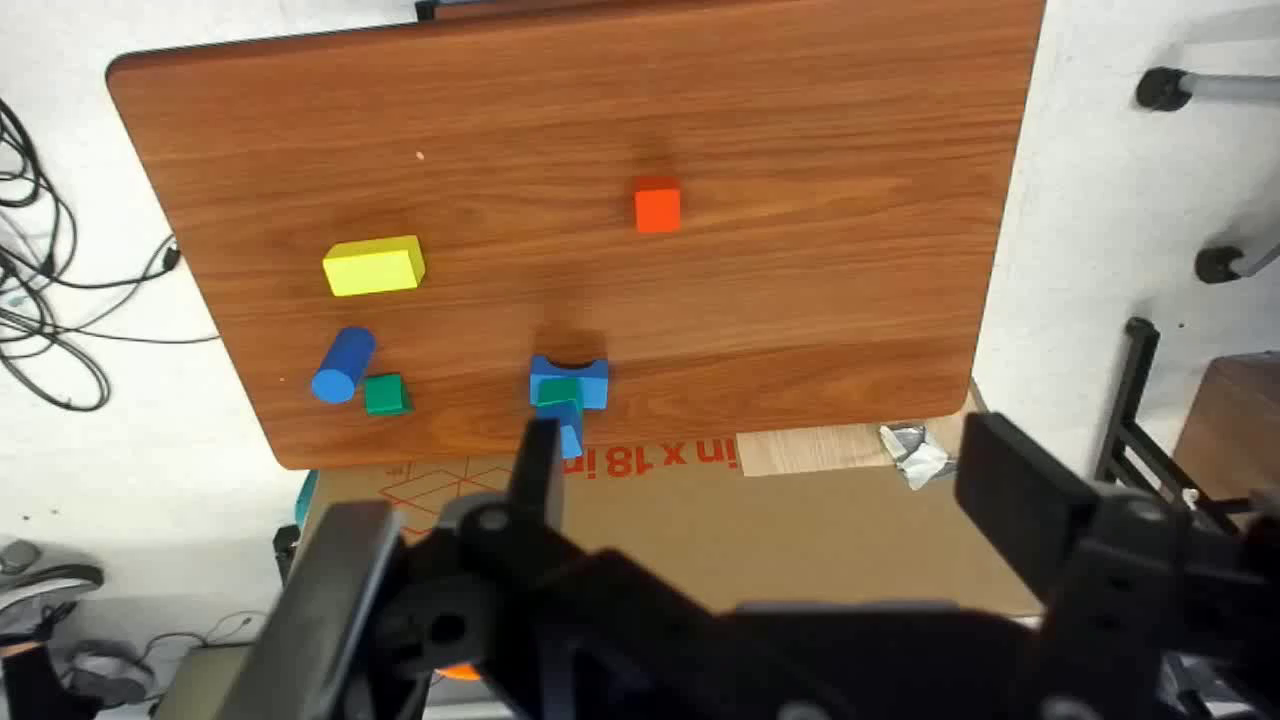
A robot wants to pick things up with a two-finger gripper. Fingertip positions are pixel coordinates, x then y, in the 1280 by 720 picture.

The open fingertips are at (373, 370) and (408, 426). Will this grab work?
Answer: No

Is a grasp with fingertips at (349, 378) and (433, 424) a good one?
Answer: No

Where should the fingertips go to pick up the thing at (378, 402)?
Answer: [[343, 399], [435, 391]]

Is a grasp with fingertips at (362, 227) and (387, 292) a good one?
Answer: Yes

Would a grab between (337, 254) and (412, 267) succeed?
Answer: No

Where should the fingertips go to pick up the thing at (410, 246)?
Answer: [[352, 226], [406, 291]]

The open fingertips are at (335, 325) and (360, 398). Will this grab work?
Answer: Yes

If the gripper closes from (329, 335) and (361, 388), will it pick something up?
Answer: Yes

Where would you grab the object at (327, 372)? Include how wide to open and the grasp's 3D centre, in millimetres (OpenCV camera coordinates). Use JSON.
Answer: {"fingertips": [[314, 347], [377, 377]], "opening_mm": 49, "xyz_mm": [-220, 0, 548]}

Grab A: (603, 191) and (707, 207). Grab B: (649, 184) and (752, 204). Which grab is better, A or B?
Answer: A

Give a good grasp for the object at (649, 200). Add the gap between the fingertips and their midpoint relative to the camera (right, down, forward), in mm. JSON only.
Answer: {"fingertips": [[620, 201], [692, 198]], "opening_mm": 50, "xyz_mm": [11, -113, 508]}

